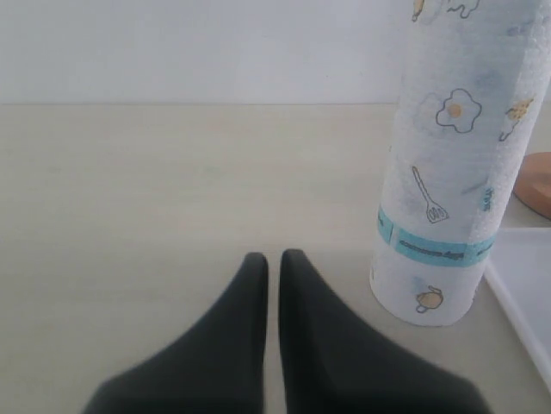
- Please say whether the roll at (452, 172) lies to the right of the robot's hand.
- Yes.
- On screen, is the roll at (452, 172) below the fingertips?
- No.
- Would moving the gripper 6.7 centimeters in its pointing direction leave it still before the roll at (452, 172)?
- Yes.
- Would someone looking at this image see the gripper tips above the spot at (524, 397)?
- Yes.
